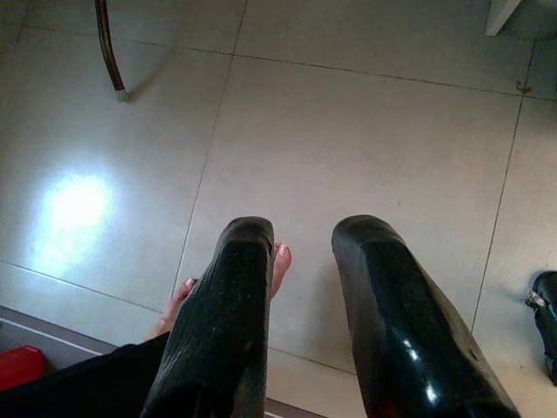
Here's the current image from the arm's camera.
viewer distance to the tiled floor at column 365, row 131 (centimeters) ... 67
the spot at column 526, row 342 depth from viewpoint (centimeters) ... 60
the spot at column 455, row 287 observed depth (centimeters) ... 62
camera distance difference the spot at column 13, row 136 vs the spot at column 341, row 180 (centimeters) ... 18
